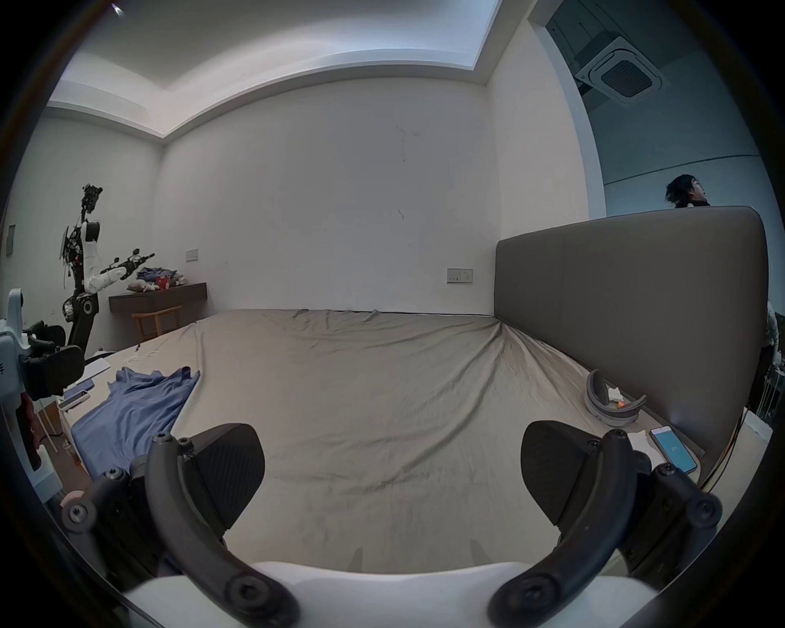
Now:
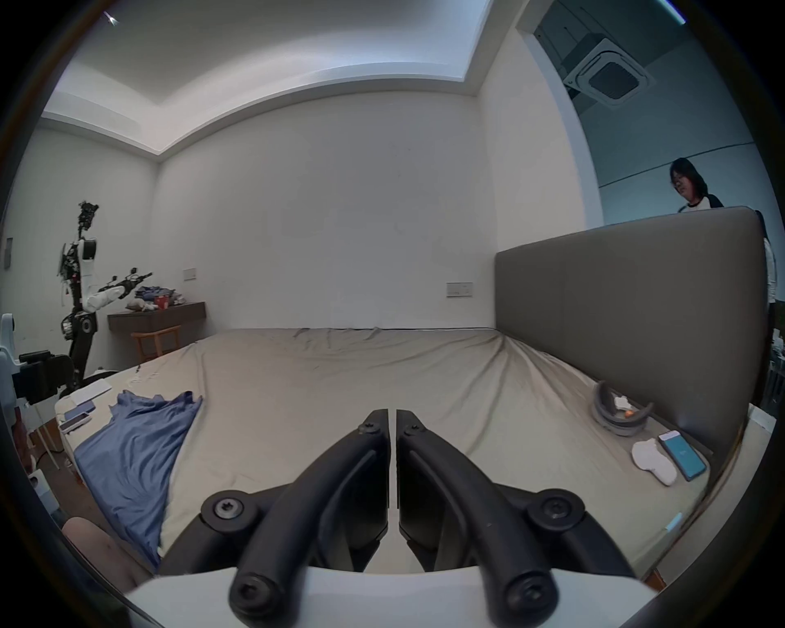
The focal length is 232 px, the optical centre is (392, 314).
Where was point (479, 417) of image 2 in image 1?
[470, 399]
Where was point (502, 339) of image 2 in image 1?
[499, 326]
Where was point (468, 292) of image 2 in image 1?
[468, 278]
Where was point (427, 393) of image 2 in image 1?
[420, 374]
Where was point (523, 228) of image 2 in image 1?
[525, 217]
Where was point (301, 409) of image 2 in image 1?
[296, 385]
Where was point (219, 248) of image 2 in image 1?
[221, 230]
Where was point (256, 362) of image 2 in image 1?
[254, 340]
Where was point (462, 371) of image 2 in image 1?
[457, 355]
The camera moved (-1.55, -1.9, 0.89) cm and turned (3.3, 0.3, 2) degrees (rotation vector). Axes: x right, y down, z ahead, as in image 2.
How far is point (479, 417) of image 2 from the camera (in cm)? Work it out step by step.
In image 1: (470, 399)
Lens distortion: too large to triangulate
Estimated depth: about 49.8 cm
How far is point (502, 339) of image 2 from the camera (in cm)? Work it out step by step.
In image 1: (499, 326)
Lens distortion: too large to triangulate
Estimated depth: about 114.9 cm
